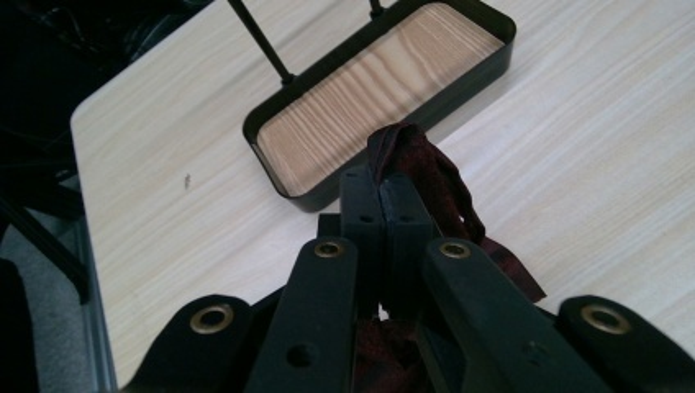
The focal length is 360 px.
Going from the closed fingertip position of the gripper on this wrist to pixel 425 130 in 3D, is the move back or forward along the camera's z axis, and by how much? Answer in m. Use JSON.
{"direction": "forward", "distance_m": 0.147}

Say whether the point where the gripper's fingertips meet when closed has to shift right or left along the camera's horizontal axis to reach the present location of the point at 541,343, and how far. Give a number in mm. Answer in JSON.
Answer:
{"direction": "right", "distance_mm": 19}

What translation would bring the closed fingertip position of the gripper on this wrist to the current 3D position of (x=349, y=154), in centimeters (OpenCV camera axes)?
(-0.8, -3.3, 15.3)

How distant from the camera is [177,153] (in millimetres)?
342

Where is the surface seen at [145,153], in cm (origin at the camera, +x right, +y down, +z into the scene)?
(-20.4, -4.4, 35.7)

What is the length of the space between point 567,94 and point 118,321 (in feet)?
1.250

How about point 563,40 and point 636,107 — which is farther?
point 563,40

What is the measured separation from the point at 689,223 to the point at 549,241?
6.9cm

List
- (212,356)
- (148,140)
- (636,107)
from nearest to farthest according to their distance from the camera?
(212,356), (636,107), (148,140)

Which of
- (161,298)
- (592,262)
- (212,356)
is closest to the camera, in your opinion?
(212,356)

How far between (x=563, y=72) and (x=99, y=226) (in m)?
0.415

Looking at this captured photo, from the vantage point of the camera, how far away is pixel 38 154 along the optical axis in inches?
45.26

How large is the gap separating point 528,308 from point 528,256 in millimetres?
173

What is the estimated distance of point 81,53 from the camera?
1203mm

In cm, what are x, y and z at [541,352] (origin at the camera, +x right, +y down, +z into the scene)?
(2.8, 2.3, 5.1)

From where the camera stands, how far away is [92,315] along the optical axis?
3.459 feet

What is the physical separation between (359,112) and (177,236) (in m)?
0.185

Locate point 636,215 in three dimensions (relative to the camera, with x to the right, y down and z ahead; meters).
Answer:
(0.165, 0.011, 0.201)

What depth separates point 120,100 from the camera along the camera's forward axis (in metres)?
0.407

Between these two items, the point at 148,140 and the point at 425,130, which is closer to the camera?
the point at 425,130

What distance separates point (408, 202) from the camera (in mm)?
93

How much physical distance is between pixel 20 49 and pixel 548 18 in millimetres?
1413

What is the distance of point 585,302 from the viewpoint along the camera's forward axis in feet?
0.201

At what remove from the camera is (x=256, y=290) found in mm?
260

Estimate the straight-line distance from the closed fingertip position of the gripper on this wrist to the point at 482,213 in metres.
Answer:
0.141

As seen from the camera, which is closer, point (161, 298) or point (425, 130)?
point (425, 130)

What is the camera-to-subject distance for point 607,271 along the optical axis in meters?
0.196
